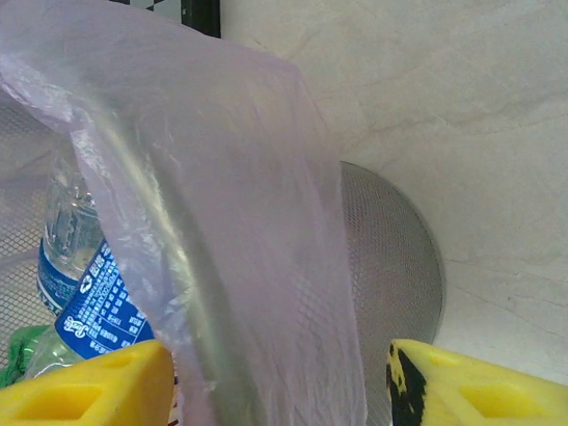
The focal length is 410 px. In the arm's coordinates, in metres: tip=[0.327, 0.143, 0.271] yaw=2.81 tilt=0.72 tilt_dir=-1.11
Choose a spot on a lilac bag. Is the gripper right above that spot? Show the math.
Lilac bag: pixel (225, 164)
Spot straight below the gripper: (278, 361)
Offset right in the picture: about -0.012 m
Offset up in the picture: about 0.044 m
Picture right, in the arm's axes = (cos(yaw), sin(yaw)) = (cos(2.81), sin(2.81)) = (-0.946, 0.326)
Picture up, in the arm's axes = (-sin(yaw), cos(yaw)) = (-0.326, -0.946)
Move = offset right * picture right + offset up * picture up = -0.012 * (-0.946, 0.326) + 0.044 * (-0.326, -0.946) = (-0.003, -0.046) m
Target = tip + move = (0.327, 0.143) + (-0.003, -0.046) = (0.324, 0.097) m
Distance to move = sqrt((-0.003)^2 + (-0.046)^2) = 0.046 m
Lined up (within 0.02 m)? 0.046 >= 0.02, so no
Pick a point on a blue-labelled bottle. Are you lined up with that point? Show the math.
Blue-labelled bottle: pixel (101, 315)
Spot straight below the gripper: (278, 361)
Offset right in the picture: about -0.080 m
Offset up in the picture: about -0.002 m
Picture right, in the arm's axes = (cos(yaw), sin(yaw)) = (cos(2.81), sin(2.81)) = (-0.946, 0.326)
Picture up, in the arm's axes = (-sin(yaw), cos(yaw)) = (-0.326, -0.946)
Move = offset right * picture right + offset up * picture up = -0.080 * (-0.946, 0.326) + (-0.002) * (-0.326, -0.946) = (0.076, -0.024) m
Target = tip + move = (0.327, 0.143) + (0.076, -0.024) = (0.403, 0.119) m
Distance to move = sqrt(0.076^2 + (-0.024)^2) = 0.080 m
Lined up (within 0.02 m)? 0.080 >= 0.02, so no
